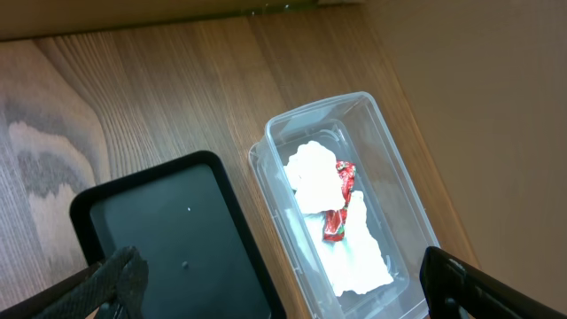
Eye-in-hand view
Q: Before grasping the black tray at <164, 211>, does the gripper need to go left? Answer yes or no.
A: Yes
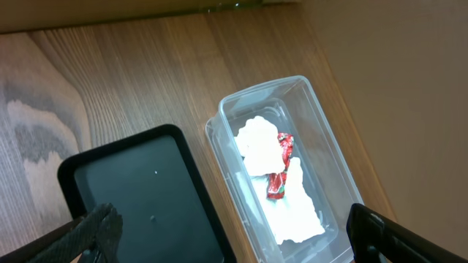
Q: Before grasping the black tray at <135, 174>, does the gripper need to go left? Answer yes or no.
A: Yes
